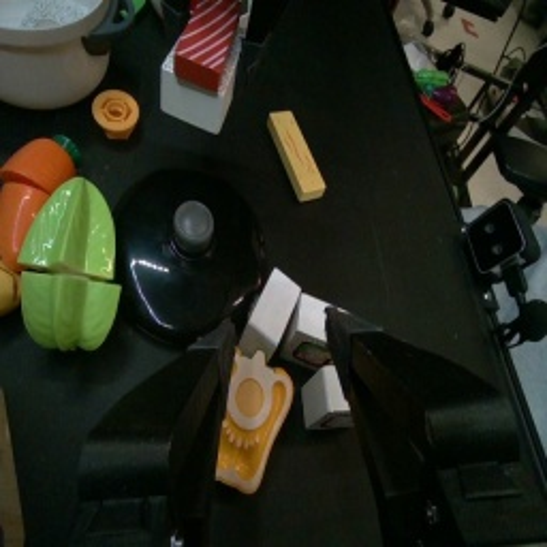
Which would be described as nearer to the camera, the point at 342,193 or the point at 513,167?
the point at 342,193

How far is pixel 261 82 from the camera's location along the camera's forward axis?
36.1 centimetres

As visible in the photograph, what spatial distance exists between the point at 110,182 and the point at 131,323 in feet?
0.308

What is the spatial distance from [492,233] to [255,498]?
290 mm

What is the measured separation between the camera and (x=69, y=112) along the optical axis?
273mm

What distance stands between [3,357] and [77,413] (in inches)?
1.99

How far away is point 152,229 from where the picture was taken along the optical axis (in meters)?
0.231

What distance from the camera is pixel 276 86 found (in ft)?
1.203

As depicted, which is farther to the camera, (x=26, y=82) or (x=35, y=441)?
(x=26, y=82)

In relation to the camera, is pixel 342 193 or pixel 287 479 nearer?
pixel 287 479

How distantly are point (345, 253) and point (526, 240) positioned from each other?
167 millimetres

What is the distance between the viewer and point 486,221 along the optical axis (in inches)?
13.13

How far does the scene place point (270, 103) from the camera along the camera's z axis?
1.157ft

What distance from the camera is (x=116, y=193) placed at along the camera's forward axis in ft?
0.846

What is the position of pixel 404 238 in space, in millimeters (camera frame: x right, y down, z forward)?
(131, -29, 336)

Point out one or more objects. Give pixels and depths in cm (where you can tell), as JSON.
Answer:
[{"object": "green vegetable", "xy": [69, 261]}, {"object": "yellow block", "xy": [298, 154], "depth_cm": 32.1}]

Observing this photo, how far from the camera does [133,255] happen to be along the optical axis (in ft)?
0.725

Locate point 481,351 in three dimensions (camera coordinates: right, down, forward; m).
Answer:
(0.194, 0.053, 0.311)
